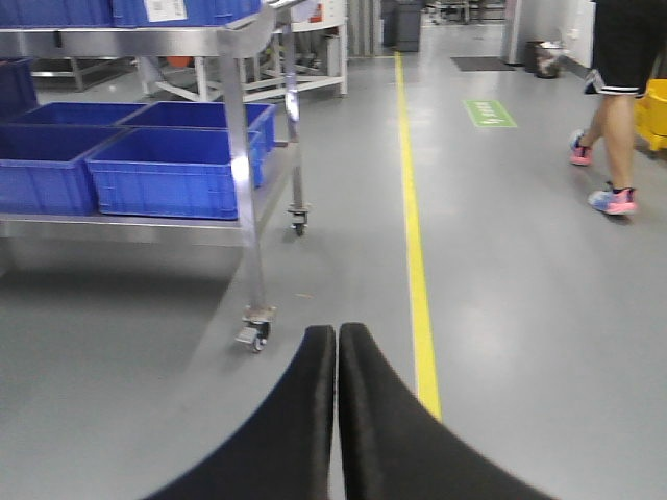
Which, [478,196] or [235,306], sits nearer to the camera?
[235,306]

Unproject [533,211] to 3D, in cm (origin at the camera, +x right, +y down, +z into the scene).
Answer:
(89.9, -9.4, 234.9)

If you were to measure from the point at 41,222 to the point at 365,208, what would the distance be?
1.36 metres

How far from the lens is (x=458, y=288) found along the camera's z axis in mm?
1811

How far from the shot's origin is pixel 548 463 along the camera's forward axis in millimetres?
1177

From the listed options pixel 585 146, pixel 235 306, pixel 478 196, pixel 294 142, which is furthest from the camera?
pixel 585 146

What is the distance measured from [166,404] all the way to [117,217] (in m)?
0.54

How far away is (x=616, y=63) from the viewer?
232.5 centimetres

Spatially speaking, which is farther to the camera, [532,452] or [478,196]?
[478,196]

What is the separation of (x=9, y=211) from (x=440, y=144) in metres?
2.39

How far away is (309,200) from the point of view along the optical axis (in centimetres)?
249.0

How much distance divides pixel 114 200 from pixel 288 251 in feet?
2.45

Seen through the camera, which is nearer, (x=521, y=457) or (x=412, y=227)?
(x=521, y=457)

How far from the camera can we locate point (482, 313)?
5.515 feet

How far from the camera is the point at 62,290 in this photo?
1.84 meters

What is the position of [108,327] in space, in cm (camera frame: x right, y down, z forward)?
(-71.4, 30.2, 164.9)

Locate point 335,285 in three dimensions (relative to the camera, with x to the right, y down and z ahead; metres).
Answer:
(0.004, 0.189, 1.827)

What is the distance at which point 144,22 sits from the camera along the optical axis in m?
1.33

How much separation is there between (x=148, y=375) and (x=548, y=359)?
3.704 feet

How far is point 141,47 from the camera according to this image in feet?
3.87

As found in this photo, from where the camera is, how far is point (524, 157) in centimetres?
299.4

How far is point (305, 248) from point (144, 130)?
2.448 ft

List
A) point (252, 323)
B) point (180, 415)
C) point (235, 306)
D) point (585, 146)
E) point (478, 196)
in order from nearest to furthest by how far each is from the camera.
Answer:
1. point (180, 415)
2. point (252, 323)
3. point (235, 306)
4. point (478, 196)
5. point (585, 146)
